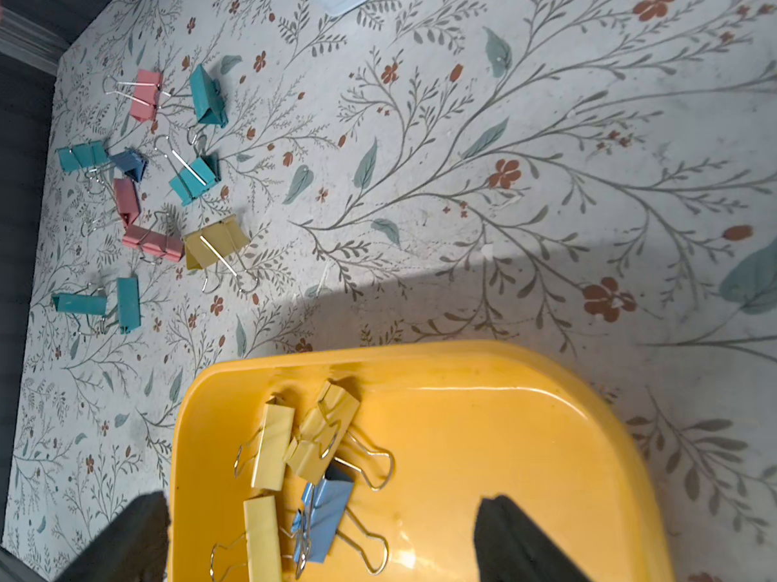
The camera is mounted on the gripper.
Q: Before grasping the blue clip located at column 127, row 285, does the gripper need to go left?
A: yes
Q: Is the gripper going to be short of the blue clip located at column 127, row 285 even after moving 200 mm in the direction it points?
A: yes
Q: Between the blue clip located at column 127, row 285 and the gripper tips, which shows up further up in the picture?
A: the blue clip located at column 127, row 285
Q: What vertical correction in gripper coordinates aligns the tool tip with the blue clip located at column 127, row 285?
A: down by 129 mm
